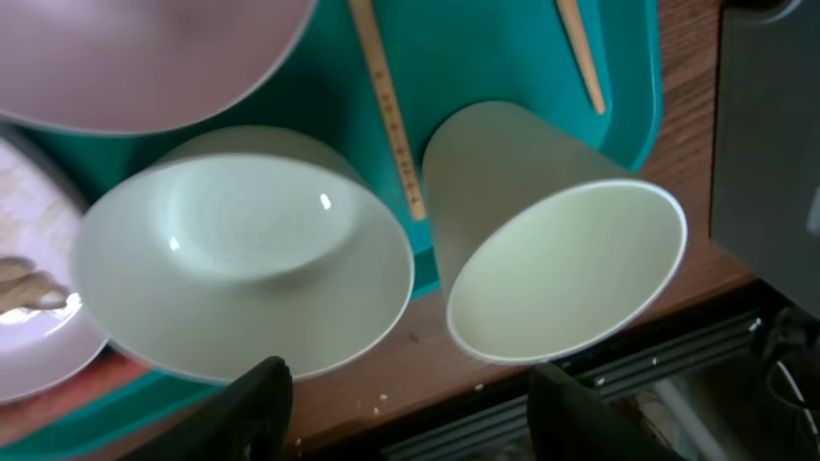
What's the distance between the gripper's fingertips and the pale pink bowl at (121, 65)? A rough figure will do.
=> 12 centimetres
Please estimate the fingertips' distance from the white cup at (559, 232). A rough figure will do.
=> 9 centimetres
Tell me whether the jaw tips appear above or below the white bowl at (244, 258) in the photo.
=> below
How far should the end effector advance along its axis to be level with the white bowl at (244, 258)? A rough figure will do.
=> 10 centimetres
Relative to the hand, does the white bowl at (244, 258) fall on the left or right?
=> left
